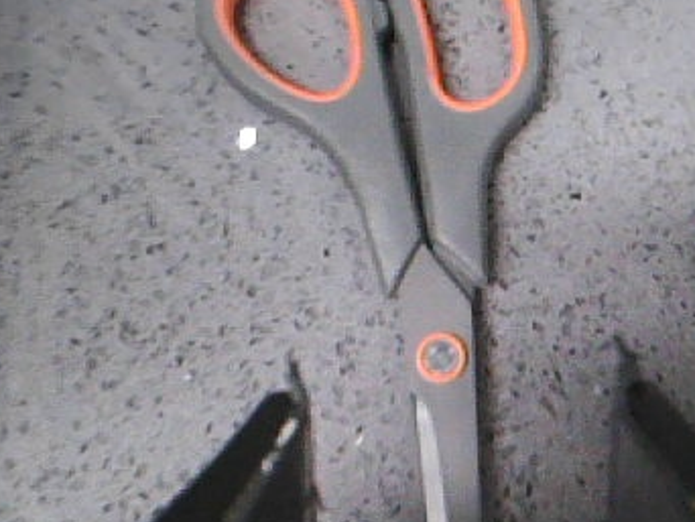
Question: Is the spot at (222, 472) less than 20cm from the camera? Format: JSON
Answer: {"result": true}

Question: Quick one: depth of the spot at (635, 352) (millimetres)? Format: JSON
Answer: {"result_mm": 211}

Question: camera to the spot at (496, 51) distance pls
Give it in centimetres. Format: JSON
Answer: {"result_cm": 22.9}

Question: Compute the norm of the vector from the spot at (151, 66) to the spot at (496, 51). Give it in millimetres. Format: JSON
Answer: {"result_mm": 80}

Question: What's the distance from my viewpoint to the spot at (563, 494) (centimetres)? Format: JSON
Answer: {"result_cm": 20.5}

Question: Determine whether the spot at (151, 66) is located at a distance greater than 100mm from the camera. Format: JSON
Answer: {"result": true}

